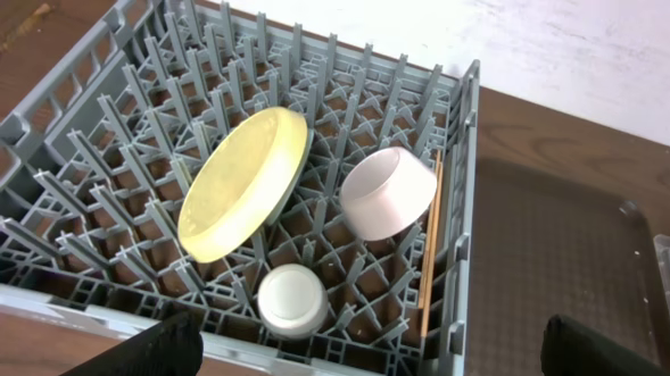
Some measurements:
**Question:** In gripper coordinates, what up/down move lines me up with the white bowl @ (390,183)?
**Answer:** down by 7.6 cm

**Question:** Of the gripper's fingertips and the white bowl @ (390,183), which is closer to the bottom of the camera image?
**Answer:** the gripper's fingertips

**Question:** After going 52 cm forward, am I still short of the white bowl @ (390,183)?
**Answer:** no

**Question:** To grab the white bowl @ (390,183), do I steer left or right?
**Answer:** right

